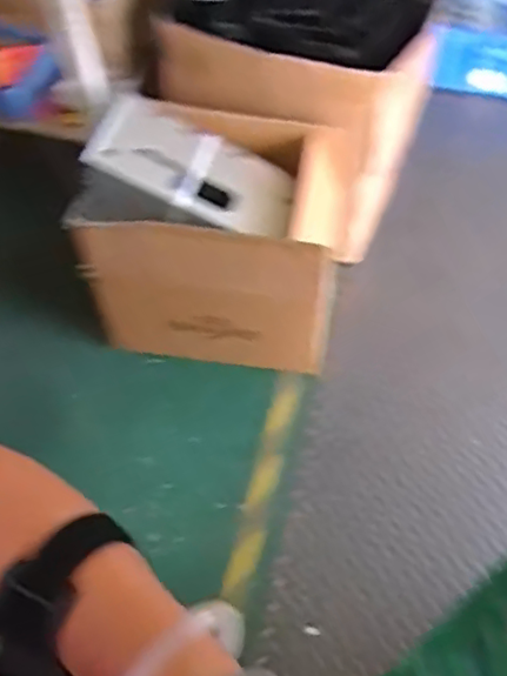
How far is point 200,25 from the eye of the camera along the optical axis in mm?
1363

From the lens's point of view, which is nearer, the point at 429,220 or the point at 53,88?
the point at 53,88

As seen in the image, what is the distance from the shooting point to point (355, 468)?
142.4 cm

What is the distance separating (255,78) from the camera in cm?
142.1

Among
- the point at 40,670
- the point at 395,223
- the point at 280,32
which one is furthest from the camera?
the point at 395,223

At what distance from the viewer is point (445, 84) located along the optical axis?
6.528ft

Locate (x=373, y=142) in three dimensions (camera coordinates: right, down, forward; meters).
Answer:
(0.252, -0.404, 1.444)

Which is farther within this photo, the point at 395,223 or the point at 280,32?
the point at 395,223

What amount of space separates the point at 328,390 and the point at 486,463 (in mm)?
370

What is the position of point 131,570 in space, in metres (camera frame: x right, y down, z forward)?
(-0.054, 0.104, 0.309)

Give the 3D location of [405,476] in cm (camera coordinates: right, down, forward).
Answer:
(31.5, 28.8, 139.7)

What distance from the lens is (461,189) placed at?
6.607ft

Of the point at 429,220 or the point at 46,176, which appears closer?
the point at 46,176

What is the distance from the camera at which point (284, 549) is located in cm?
131.3

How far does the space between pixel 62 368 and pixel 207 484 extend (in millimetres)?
406

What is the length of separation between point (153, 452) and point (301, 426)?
12.48 inches

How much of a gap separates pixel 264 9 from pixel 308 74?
0.17m

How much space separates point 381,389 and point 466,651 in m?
0.94

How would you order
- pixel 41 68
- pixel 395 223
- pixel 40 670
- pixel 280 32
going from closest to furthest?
pixel 40 670, pixel 280 32, pixel 41 68, pixel 395 223

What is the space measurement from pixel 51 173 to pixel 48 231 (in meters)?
0.14

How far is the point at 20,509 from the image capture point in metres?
0.32

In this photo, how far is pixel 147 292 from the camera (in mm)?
1364

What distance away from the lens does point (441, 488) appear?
4.479 ft
